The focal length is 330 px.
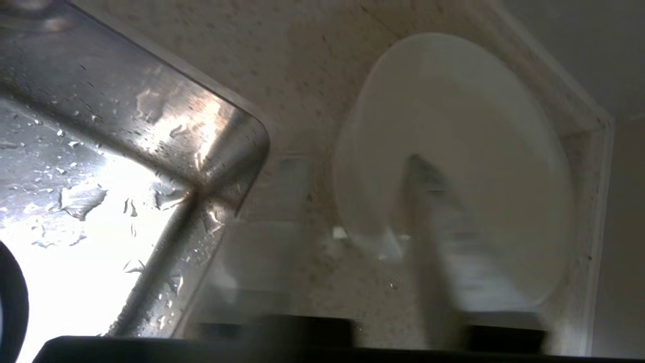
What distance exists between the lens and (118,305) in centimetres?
26.6

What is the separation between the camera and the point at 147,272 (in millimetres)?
284

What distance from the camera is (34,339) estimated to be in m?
0.24

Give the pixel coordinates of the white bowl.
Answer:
(453,166)

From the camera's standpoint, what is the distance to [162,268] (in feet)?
0.96

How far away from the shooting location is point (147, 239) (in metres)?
0.29

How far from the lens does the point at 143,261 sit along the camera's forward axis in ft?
0.94

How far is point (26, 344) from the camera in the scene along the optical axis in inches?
9.41
